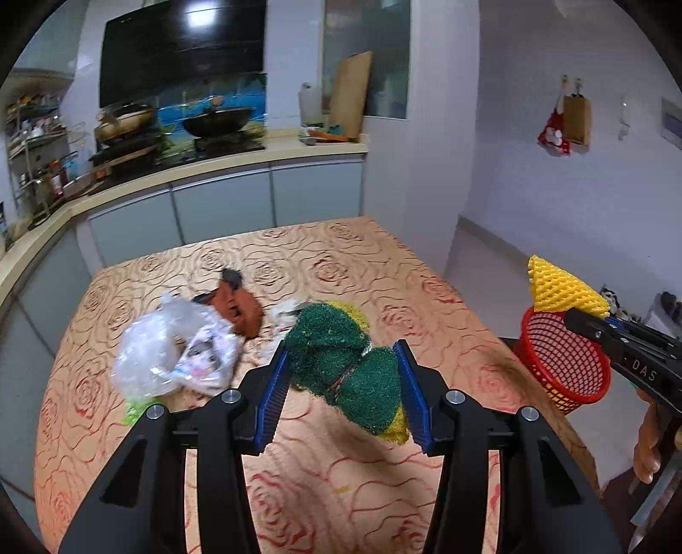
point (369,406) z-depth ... 0.092 meters
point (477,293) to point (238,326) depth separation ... 1.174 meters
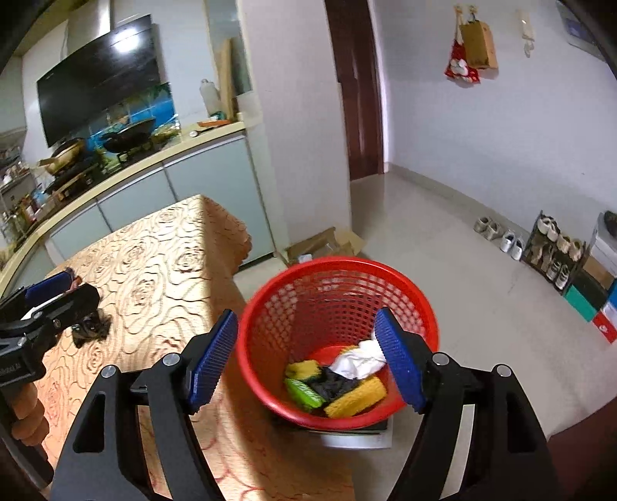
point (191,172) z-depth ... 0.891 meters
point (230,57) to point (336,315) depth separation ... 0.346 meters
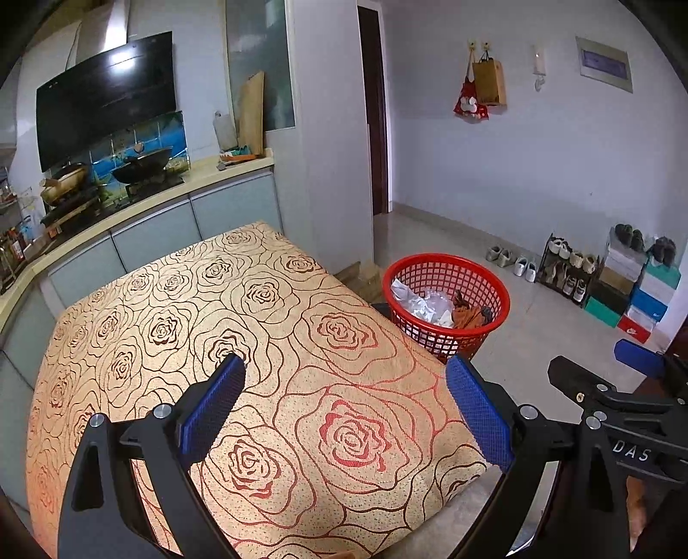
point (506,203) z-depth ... 1.582 meters
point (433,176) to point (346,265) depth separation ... 0.769 meters
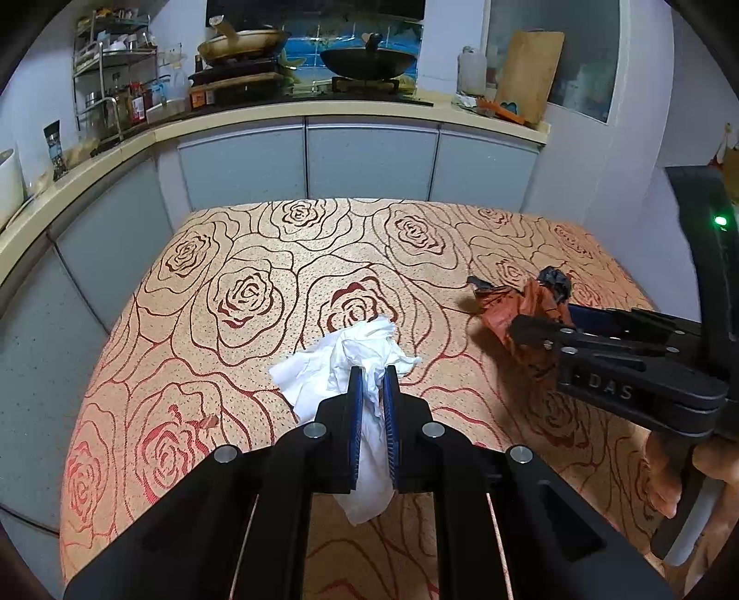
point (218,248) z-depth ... 0.275 meters
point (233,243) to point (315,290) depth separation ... 0.045 meters
